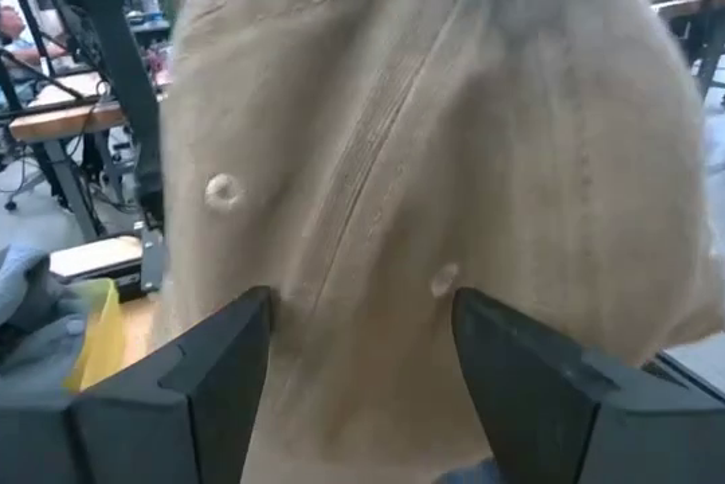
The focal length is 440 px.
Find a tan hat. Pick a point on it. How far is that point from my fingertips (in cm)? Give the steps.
Where the fingertips would meet: at (363, 314), depth: about 10.9 cm
Tan hat: at (426, 147), depth: about 9.7 cm
Forward = object depth - fingertip depth = 9.7 - 10.9 = -1.2 cm
Right of the fingertips: about 1.3 cm
Down from the fingertips: about -3.9 cm
Straight-line distance = sqrt(forward^2 + right^2 + down^2) = sqrt((-1.2)^2 + 1.3^2 + (-3.9)^2) = 4.3 cm
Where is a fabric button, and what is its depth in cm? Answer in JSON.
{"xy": [223, 192], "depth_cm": 10.7}
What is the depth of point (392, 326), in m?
0.11
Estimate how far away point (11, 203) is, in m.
2.55
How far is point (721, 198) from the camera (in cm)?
233.0
